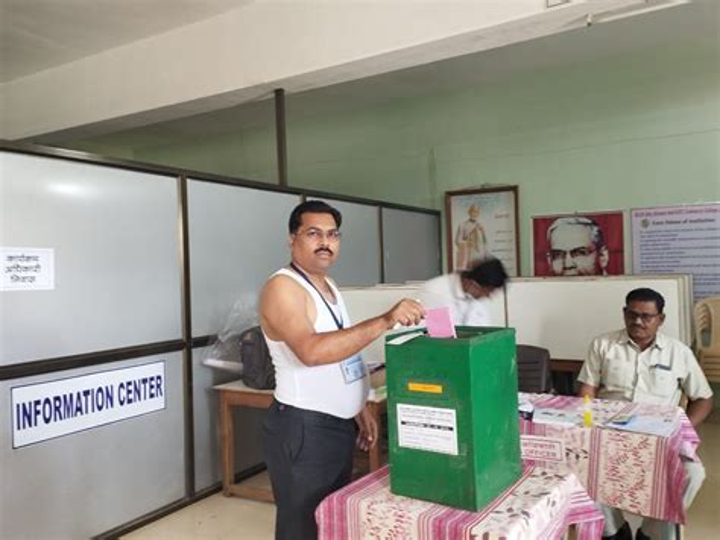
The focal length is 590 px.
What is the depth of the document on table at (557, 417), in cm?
192.7
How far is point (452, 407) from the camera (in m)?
1.082
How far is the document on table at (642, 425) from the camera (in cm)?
180.2
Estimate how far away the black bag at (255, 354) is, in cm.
296.3
